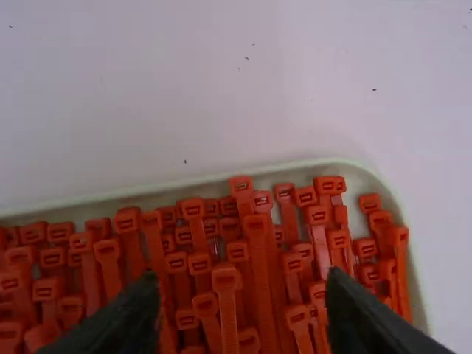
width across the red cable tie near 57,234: 0.4 inches
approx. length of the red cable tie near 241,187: 0.7 inches
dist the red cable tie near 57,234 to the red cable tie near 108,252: 0.9 inches
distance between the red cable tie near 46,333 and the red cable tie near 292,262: 3.9 inches
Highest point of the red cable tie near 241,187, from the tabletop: 0.7 inches
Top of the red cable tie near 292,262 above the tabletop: 0.7 inches
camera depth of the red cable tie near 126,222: 4.6 inches
